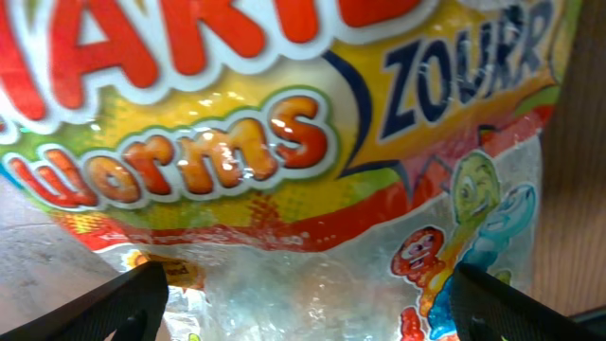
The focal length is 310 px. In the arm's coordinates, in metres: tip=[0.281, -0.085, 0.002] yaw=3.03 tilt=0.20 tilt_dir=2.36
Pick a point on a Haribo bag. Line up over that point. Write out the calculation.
Haribo bag: pixel (278, 145)
Spot straight below the gripper: (302, 279)
Offset right in the picture ≈ -0.006 m
Offset up in the picture ≈ 0.054 m
Picture right, in the arm's axes = (cos(yaw), sin(yaw)) = (cos(3.03), sin(3.03)) = (-0.994, 0.111)
Picture up, in the arm's axes = (-sin(yaw), cos(yaw)) = (-0.111, -0.994)
Move = offset right · picture right + offset up · picture up = -0.006 · (-0.994, 0.111) + 0.054 · (-0.111, -0.994) = (0.000, -0.054) m
Target = tip + move = (0.281, -0.085) + (0.000, -0.054) = (0.281, -0.139) m
Length of the move = √(0.000² + (-0.054)²) = 0.054 m
Lined up before the move (within 0.02 m)? 0.054 ≥ 0.02, so no
